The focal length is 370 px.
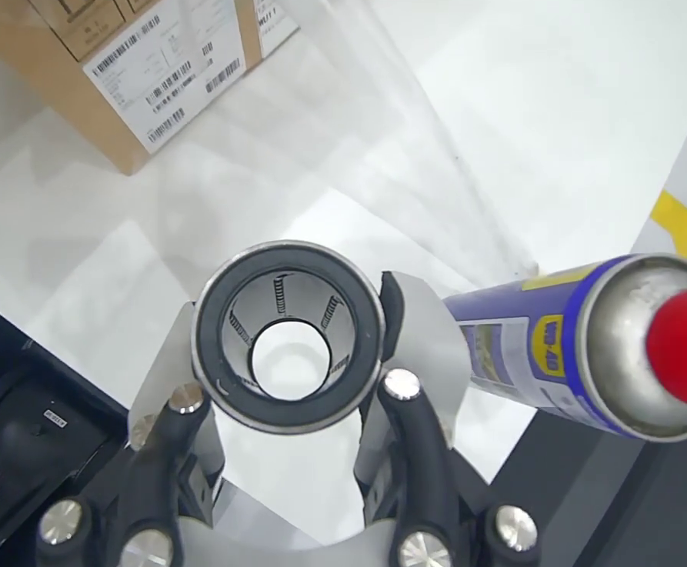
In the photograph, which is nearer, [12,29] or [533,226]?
[12,29]

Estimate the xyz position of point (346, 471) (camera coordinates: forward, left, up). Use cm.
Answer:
(26.2, -0.1, -14.0)

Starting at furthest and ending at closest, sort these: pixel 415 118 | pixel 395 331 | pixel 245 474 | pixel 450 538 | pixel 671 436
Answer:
pixel 415 118 > pixel 245 474 > pixel 671 436 > pixel 395 331 > pixel 450 538

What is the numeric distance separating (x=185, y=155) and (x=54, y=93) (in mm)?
108

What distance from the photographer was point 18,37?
14.2 centimetres

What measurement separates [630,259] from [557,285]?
0.99 inches

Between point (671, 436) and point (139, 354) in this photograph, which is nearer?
point (671, 436)

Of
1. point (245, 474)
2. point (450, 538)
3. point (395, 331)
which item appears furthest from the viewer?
point (245, 474)

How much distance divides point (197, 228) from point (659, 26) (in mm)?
442

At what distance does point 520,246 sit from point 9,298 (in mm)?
397

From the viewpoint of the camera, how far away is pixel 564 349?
5.17 inches

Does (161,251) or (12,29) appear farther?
(161,251)

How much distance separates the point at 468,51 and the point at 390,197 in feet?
0.47

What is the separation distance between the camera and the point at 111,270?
0.26 m

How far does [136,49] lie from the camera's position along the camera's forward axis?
19.8 cm

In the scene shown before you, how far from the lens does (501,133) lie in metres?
0.31

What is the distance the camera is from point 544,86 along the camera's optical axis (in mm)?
316

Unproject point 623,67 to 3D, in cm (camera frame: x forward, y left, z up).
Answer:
(32.7, -23.5, 18.2)

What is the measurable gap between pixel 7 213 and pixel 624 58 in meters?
0.53

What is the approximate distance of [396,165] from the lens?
0.971ft

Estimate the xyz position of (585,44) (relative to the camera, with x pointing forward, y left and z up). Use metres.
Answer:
(0.326, -0.203, 0.201)

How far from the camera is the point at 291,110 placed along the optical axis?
0.971ft

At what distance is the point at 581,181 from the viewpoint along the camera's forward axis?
0.31 metres
